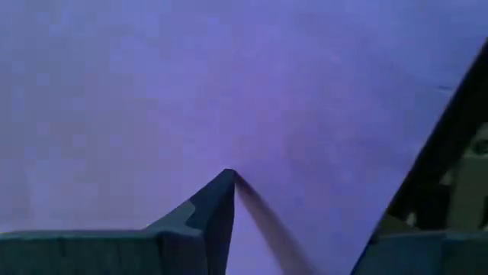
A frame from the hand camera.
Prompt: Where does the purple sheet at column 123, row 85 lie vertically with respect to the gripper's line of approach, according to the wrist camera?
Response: In the eye-in-hand camera, the up/down gap between the gripper's aim and the purple sheet is 3.9 cm up.

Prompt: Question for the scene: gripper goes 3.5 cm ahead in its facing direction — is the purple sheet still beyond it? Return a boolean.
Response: false

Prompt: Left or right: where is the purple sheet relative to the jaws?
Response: With respect to the fingers, the purple sheet is located on the left.

